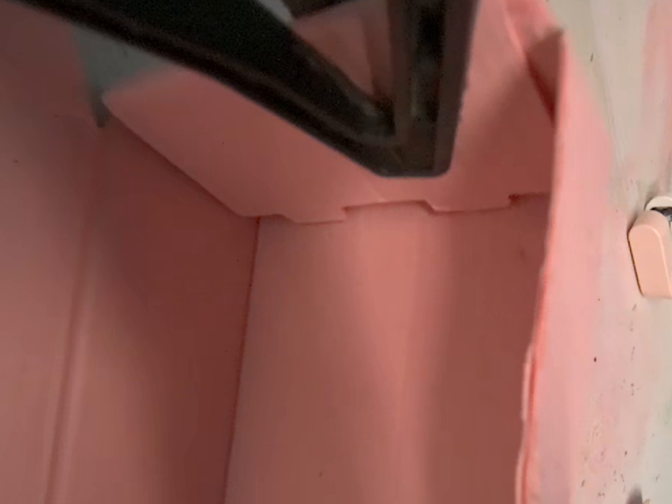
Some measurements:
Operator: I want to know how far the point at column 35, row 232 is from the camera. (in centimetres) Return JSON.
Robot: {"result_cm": 13.6}
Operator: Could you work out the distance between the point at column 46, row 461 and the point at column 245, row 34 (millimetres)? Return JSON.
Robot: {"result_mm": 103}
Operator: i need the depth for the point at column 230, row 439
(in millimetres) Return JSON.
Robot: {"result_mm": 159}
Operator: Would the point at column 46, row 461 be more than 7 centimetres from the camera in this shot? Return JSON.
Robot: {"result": true}
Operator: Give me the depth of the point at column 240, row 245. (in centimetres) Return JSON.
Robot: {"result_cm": 16.2}
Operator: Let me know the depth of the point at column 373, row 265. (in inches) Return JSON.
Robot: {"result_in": 5.1}
